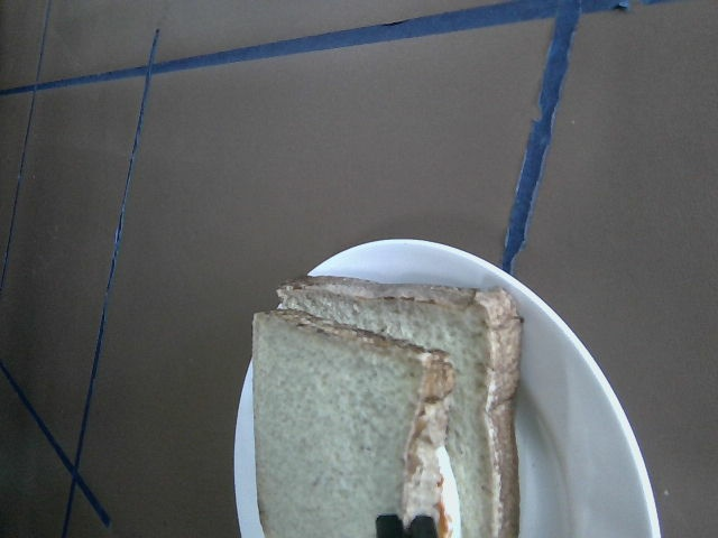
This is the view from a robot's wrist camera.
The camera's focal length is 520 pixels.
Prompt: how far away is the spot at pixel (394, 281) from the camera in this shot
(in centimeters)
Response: 21.7 cm

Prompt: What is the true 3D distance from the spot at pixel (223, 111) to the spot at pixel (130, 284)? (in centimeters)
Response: 18.7 cm

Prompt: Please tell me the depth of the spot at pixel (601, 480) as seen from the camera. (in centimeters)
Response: 15.8 cm

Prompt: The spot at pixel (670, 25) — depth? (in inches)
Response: 7.1 in

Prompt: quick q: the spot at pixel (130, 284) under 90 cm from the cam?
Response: Yep

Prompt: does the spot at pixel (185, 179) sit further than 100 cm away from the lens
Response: Nope

